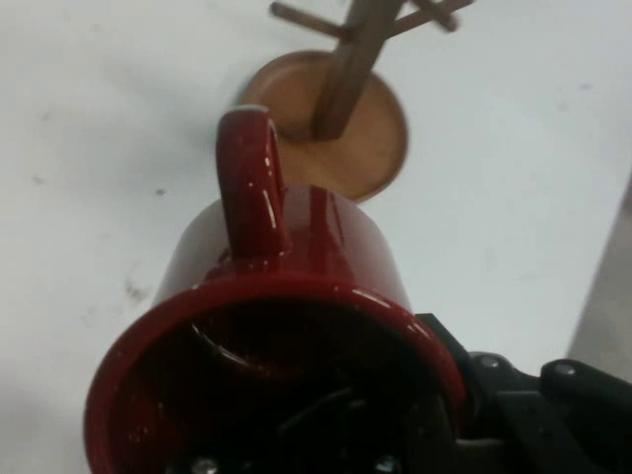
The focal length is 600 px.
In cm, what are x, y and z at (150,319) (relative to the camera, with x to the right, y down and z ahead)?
(-3.4, 1.7, 12.3)

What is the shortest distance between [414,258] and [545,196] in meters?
0.152

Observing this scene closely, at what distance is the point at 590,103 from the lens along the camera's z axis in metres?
0.612

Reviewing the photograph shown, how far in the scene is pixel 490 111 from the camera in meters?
0.577

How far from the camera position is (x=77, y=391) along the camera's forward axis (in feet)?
1.350

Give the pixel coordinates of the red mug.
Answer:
(286, 337)

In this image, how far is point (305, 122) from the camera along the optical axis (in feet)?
1.681

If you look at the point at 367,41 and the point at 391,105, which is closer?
the point at 367,41

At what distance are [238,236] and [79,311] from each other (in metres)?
0.341

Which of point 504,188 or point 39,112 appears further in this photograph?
point 504,188

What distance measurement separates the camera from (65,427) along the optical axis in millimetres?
402

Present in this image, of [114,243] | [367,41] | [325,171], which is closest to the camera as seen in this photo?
[367,41]

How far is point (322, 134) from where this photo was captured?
49.8cm

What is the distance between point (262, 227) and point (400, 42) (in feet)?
1.629

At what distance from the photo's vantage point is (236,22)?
54.5cm

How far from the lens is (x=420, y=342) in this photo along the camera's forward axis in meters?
0.128

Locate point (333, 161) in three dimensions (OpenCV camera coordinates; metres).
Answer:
(0.014, -0.064, 0.507)

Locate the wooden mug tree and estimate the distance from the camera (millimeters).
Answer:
(341, 98), 447 millimeters

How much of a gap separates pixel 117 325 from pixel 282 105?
0.740 ft
